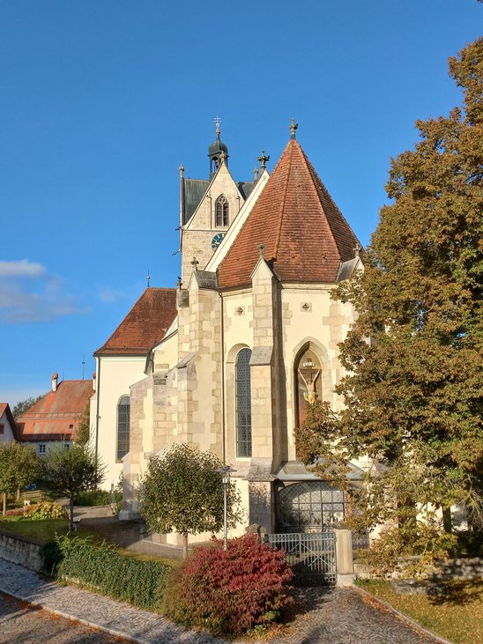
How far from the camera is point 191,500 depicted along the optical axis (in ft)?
50.2

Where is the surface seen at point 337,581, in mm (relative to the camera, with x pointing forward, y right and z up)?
(14094, 2228, -6037)

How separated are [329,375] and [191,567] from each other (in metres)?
8.50

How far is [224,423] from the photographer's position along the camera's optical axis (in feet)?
64.2

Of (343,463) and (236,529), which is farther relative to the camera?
(236,529)

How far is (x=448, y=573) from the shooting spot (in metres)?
14.8

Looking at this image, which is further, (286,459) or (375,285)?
(286,459)

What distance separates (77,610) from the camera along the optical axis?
12836mm

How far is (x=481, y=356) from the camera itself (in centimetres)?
1133

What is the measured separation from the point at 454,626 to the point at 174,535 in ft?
32.6

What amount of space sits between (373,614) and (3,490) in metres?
21.2

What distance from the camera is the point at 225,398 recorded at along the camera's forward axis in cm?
1973

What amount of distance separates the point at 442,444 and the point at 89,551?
29.6 feet

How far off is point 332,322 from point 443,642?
10.4 meters

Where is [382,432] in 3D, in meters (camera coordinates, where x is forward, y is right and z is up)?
(12.19, 2.85, -2.22)

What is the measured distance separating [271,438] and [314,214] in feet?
26.2

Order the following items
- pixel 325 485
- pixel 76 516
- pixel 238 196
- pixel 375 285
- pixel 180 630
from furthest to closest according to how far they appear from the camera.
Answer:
pixel 238 196, pixel 76 516, pixel 325 485, pixel 375 285, pixel 180 630

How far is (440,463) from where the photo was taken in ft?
40.7

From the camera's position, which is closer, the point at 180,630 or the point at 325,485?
the point at 180,630

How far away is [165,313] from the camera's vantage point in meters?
38.0

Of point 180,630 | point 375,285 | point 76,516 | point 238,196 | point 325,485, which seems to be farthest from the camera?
point 238,196

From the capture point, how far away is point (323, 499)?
58.4 ft

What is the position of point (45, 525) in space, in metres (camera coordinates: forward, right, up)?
(24.94, -8.08, -8.39)
